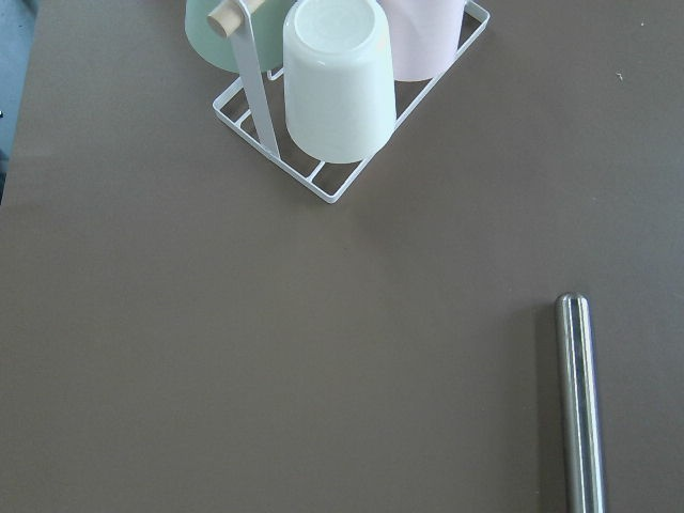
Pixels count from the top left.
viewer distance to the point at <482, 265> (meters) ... 0.403
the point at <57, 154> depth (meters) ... 0.419
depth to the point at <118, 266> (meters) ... 0.396
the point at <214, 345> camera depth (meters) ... 0.382
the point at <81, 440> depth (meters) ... 0.363
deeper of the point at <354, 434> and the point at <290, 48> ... point at <354, 434>
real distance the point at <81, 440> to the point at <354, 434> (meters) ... 0.200
